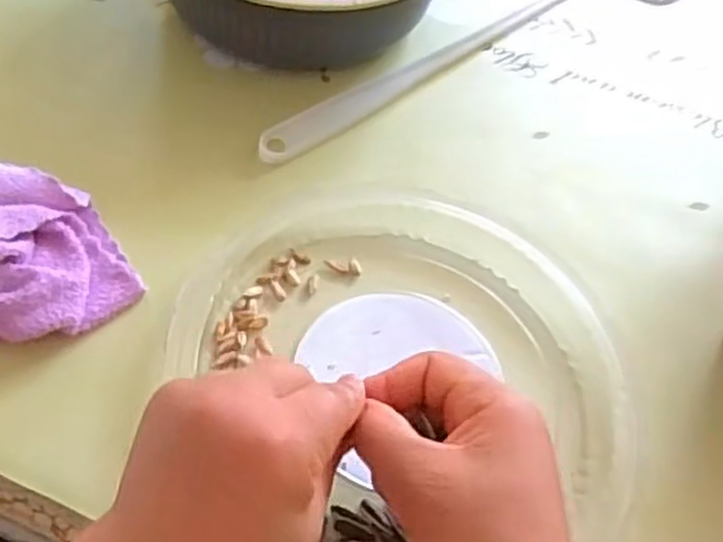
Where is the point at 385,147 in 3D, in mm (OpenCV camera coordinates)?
(15, -81, 495)

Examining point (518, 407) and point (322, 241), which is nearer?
point (518, 407)

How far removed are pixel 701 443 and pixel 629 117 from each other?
0.764 ft

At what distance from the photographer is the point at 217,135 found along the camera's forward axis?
47.3 centimetres

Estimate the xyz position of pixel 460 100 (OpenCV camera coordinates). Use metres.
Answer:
(0.067, -0.118, 0.527)

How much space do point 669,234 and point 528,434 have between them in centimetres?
23.7

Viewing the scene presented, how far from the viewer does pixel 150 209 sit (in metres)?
0.434

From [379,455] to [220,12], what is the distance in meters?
0.348

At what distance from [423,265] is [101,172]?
199 mm

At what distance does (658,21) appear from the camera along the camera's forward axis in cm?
60.6

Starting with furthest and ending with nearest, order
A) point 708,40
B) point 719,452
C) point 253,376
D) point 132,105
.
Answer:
point 708,40, point 132,105, point 719,452, point 253,376

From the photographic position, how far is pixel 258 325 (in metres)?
0.403

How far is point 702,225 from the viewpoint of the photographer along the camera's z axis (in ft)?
1.631

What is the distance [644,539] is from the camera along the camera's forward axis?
379 mm

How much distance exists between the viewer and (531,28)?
0.578m

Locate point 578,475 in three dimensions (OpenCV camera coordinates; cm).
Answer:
(10.5, 10.0, 39.5)

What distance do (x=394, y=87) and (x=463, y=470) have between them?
1.020 feet

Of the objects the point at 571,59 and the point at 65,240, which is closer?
the point at 65,240

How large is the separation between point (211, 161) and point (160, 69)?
3.39 inches

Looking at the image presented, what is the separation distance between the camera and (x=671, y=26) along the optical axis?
0.605m

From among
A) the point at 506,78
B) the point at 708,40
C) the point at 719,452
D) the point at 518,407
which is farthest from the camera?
the point at 708,40

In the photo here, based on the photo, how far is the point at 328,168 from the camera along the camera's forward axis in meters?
0.474
